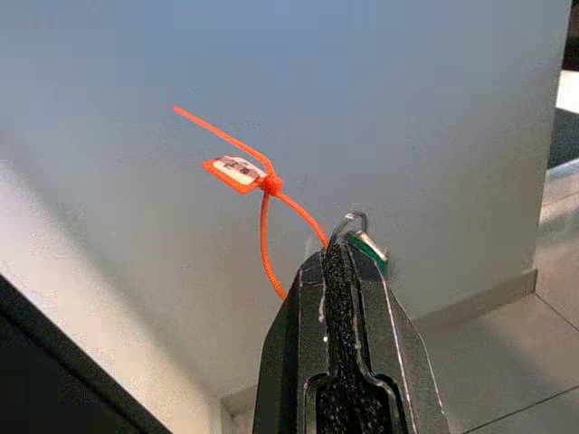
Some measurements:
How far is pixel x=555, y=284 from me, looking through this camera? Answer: 96.1 centimetres
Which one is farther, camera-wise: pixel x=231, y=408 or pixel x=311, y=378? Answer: pixel x=231, y=408
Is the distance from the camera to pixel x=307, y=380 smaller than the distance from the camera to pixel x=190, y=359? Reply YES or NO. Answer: YES
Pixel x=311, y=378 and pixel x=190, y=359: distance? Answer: 80.5 centimetres
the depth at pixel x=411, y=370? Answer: 6.7 centimetres
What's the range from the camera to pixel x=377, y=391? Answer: 6.2 centimetres
